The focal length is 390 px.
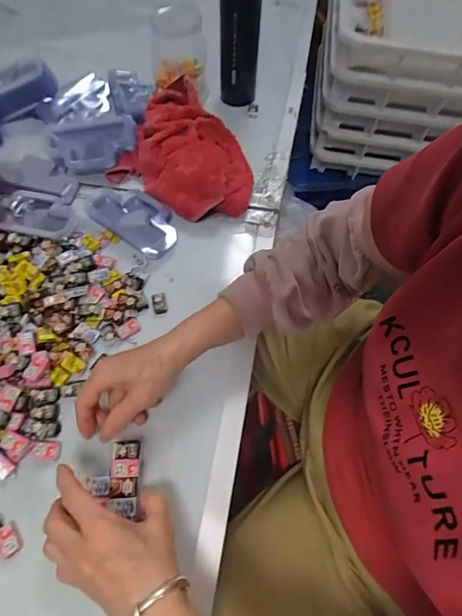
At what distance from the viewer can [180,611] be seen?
0.942ft

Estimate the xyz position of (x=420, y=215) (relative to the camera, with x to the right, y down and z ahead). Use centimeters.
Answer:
(13.0, -6.4, 27.4)

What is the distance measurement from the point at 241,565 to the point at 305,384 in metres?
0.226

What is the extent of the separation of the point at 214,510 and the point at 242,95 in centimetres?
64.1

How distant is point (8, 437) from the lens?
40.5 centimetres

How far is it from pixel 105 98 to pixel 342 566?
76.7 centimetres

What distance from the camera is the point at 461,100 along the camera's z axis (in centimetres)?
71.6

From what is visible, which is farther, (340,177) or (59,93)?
(340,177)

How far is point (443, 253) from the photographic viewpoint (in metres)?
0.255

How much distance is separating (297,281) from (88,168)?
1.273 feet

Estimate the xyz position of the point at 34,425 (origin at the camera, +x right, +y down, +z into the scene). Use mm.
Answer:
(-207, 123, 413)

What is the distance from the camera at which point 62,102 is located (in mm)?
623

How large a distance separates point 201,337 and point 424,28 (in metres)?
0.633

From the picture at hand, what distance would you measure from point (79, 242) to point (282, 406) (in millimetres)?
369

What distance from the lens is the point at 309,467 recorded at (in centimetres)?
47.6

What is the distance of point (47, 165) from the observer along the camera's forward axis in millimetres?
587

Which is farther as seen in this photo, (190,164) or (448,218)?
(190,164)

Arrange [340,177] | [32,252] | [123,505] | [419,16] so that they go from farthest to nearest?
[340,177] → [419,16] → [32,252] → [123,505]

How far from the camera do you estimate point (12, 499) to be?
0.394 meters

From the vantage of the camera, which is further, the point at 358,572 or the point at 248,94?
the point at 248,94

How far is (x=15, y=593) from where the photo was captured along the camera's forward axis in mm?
360

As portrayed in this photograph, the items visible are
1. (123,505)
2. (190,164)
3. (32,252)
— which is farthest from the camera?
(190,164)

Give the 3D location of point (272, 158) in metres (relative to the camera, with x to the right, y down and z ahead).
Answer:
(0.066, -0.241, 0.629)
